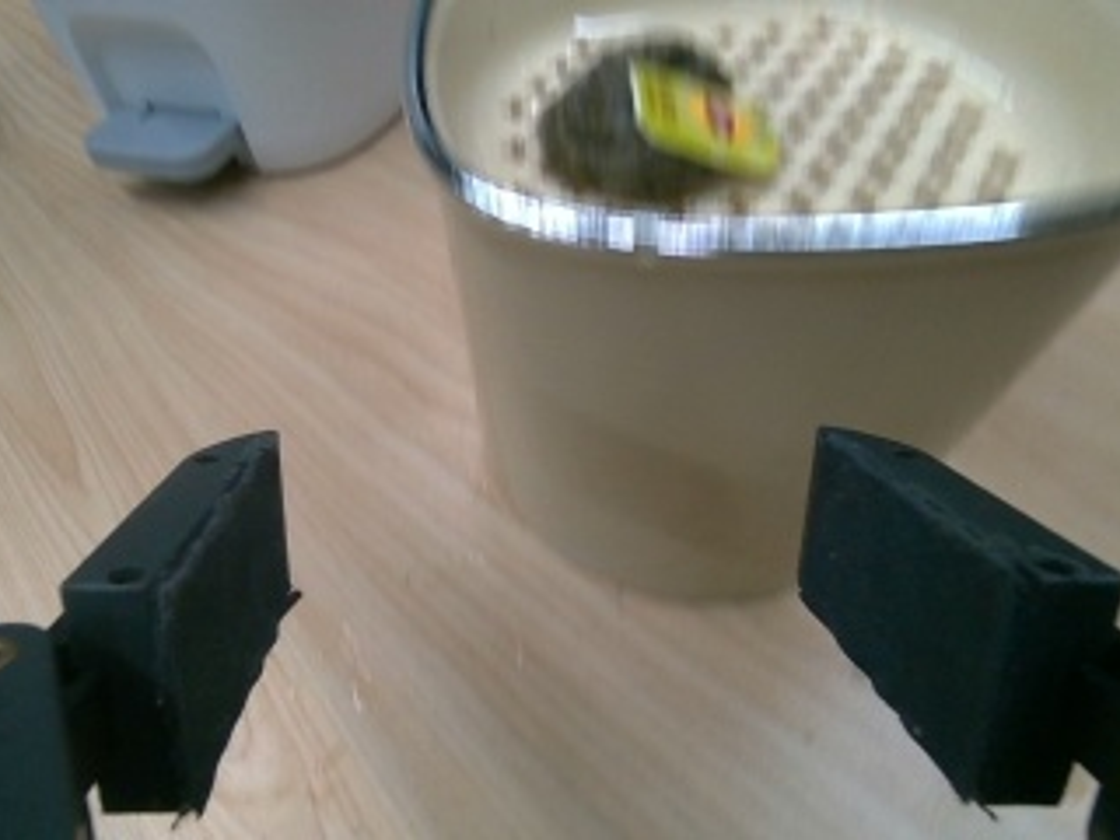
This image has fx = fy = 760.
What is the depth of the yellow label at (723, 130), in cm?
16.5
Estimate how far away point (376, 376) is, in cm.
27.7
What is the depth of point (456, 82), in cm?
16.9
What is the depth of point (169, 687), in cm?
6.5
